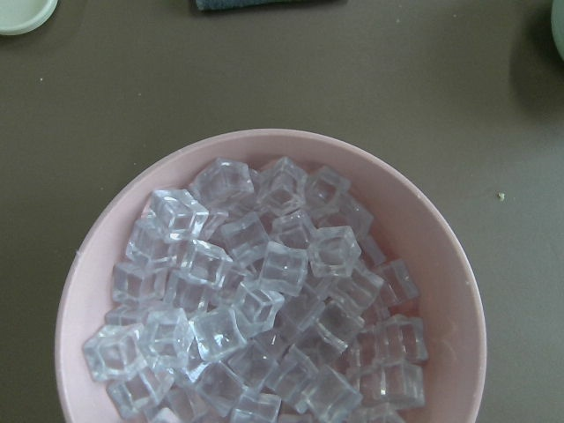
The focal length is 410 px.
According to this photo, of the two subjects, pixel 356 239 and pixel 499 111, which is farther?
pixel 499 111

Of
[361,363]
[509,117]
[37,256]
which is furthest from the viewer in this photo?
[509,117]

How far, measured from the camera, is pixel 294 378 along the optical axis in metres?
0.237

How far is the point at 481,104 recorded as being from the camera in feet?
1.038

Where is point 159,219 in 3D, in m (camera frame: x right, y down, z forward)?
(-0.066, 0.005, 0.218)

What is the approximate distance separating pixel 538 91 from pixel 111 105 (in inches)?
13.03

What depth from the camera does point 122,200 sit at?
0.199m

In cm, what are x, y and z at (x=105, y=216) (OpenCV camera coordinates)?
(-8.5, 0.3, 19.6)

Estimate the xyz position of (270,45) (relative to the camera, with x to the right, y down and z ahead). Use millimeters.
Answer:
(-10, -129, 318)

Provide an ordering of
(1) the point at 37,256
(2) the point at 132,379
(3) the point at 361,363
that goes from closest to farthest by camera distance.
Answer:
1. (2) the point at 132,379
2. (3) the point at 361,363
3. (1) the point at 37,256

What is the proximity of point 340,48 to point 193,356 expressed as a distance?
24.7 cm

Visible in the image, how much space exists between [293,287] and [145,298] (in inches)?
3.24

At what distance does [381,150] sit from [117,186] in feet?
0.648

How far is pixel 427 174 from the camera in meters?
0.307

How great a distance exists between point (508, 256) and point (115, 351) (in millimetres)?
269

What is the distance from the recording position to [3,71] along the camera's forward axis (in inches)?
12.13

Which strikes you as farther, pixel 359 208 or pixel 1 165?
pixel 1 165

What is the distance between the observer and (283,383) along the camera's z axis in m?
0.236

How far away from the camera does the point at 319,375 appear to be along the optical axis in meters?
0.237

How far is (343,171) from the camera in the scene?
0.224m

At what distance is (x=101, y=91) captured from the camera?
30.8 centimetres

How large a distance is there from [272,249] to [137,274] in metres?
0.076

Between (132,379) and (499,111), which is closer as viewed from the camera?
(132,379)
